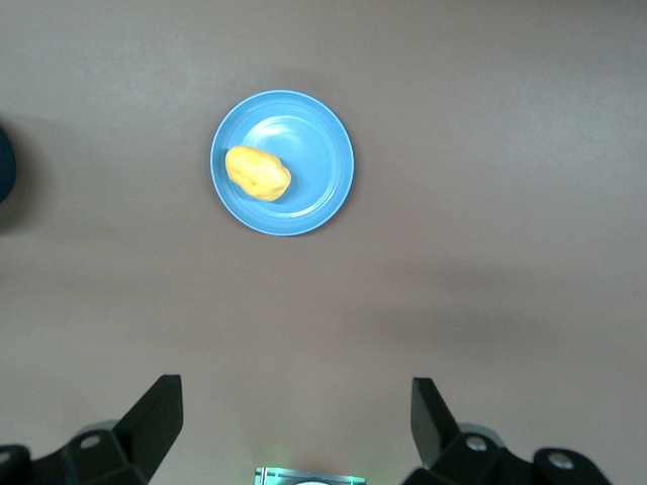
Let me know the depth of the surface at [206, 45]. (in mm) The camera is 531 mm from the surface at [206, 45].
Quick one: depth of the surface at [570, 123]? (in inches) Maybe 21.8 in.
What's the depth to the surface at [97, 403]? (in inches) It's about 25.6 in away.
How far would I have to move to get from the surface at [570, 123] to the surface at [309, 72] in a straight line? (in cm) ~37.7 cm
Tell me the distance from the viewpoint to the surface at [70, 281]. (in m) Close to 0.603 m.
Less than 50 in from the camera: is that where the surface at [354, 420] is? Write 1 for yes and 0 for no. 1
